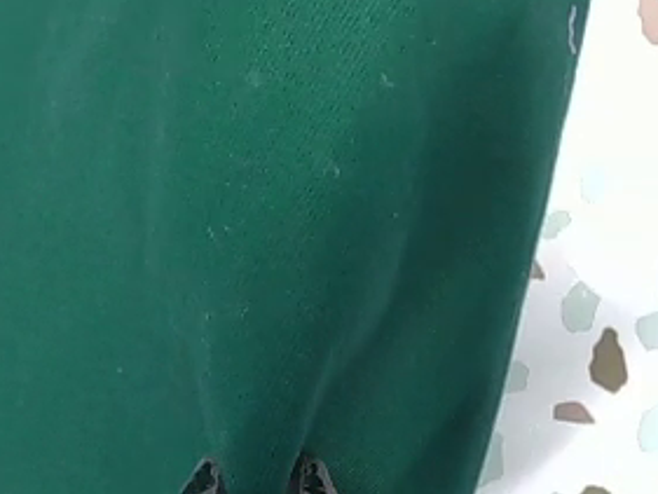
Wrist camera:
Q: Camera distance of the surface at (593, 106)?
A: The scene depth at the surface at (593, 106) is 279 mm.
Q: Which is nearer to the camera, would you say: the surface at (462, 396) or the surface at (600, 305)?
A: Of the surface at (462, 396) and the surface at (600, 305), the shallower in depth is the surface at (462, 396).
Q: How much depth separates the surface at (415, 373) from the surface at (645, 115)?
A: Subtracting the depth of the surface at (415, 373) from that of the surface at (645, 115) gives 127 mm.
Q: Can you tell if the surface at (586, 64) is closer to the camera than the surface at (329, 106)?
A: No.
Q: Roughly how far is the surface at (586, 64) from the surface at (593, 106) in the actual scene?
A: The actual distance between the surface at (586, 64) and the surface at (593, 106) is close to 13 mm.
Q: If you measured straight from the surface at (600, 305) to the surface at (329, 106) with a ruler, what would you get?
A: From the surface at (600, 305) to the surface at (329, 106) it is 184 mm.
